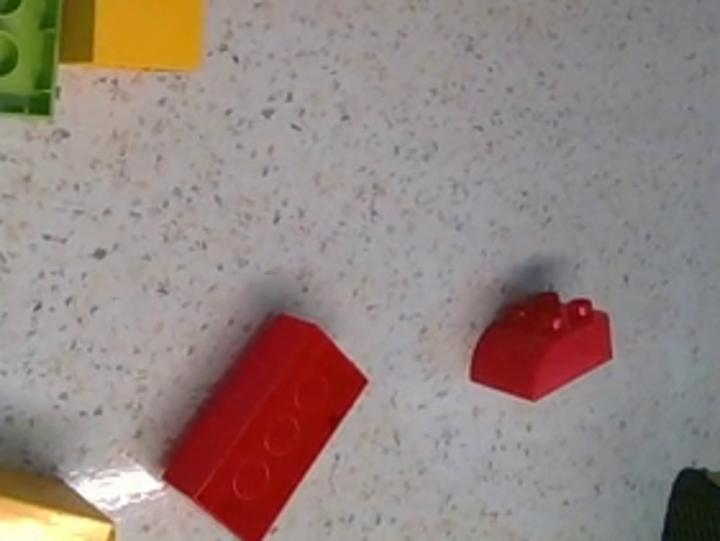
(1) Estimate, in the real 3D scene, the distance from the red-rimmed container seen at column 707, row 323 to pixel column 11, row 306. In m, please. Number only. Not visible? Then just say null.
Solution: null
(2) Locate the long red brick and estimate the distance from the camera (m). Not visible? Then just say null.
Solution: column 265, row 429, 0.308 metres
